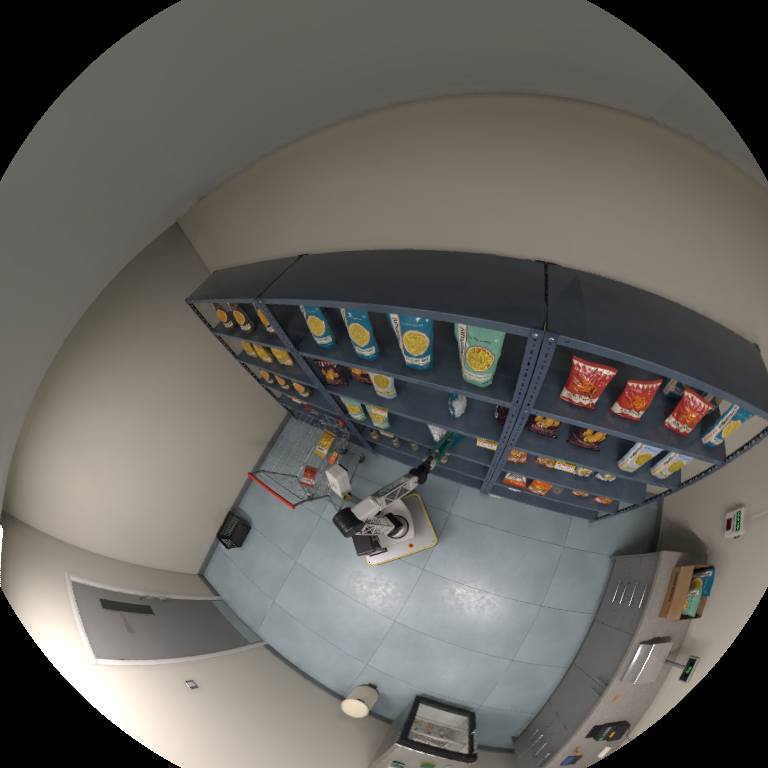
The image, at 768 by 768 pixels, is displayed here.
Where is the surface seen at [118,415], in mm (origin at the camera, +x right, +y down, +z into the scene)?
(-2288, 271, 1412)

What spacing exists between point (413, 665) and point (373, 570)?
111.8 cm

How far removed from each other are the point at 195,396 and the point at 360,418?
1705 mm

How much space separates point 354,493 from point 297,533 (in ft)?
2.69

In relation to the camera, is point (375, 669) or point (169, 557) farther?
point (169, 557)

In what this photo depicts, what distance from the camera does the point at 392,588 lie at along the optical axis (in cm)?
193.9

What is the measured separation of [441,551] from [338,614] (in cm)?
123.5

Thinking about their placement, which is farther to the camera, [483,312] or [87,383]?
[87,383]

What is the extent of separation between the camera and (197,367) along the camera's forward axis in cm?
210.1

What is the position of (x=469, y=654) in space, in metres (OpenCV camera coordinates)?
(0.768, 2.430, 1.351)

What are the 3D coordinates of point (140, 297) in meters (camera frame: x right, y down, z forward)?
(-2.020, -0.718, 1.417)

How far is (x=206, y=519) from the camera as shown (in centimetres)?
237.5

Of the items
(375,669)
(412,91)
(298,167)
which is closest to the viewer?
(412,91)

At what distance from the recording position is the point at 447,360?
1136mm

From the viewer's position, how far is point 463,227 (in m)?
0.84

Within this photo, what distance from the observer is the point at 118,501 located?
4.524 ft

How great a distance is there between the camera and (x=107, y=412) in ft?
4.29

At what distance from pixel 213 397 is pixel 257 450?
3.268ft

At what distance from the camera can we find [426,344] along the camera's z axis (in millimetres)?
1018

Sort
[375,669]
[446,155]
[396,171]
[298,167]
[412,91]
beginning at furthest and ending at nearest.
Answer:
1. [375,669]
2. [298,167]
3. [396,171]
4. [446,155]
5. [412,91]

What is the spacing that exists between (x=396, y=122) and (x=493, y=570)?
9.907ft

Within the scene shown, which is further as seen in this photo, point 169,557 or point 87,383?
point 169,557

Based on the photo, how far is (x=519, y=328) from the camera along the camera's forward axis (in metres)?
0.64
